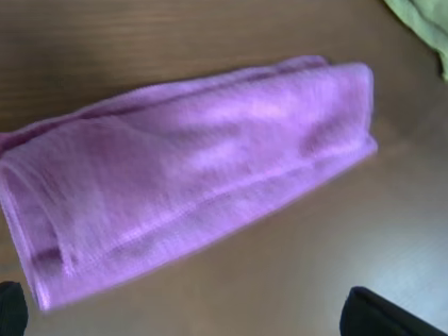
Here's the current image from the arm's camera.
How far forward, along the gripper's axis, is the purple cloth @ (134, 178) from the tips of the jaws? About 11.1 centimetres, forward only.
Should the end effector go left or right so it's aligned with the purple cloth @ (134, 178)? Left.
